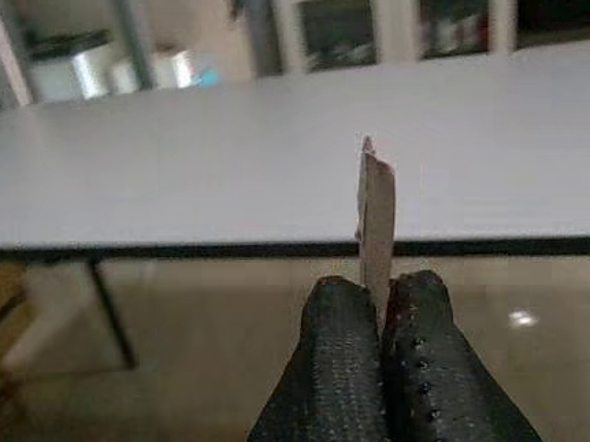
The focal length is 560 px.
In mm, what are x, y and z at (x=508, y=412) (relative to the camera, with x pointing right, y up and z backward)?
(25, -23, -62)

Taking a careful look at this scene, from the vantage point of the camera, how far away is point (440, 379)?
65mm

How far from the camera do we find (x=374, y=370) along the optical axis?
69 mm

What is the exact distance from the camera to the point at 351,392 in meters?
0.064

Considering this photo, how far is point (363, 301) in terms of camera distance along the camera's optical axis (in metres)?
0.085

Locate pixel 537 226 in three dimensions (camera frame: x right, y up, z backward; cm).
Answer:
(16.6, -0.4, -36.8)

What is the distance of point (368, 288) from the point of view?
3.79 inches

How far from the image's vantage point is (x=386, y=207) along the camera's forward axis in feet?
0.327

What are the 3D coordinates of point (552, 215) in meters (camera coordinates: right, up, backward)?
(0.182, 0.004, -0.379)

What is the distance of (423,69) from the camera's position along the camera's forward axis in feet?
2.871

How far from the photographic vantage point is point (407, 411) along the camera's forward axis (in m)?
0.064

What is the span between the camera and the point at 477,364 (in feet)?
0.235
